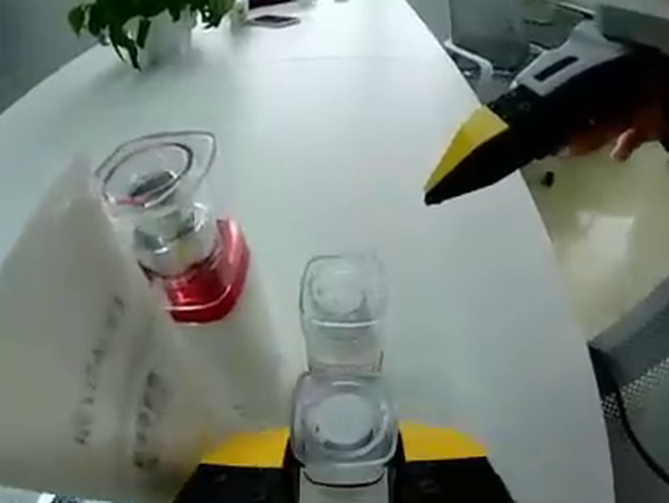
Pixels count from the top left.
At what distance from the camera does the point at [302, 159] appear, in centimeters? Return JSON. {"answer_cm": 38.4}
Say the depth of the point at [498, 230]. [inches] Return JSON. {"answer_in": 12.0}
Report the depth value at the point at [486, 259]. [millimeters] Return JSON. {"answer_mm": 282}
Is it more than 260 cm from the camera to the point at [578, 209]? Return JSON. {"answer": false}
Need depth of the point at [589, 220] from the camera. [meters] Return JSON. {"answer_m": 1.411}
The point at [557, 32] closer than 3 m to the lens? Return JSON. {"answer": true}
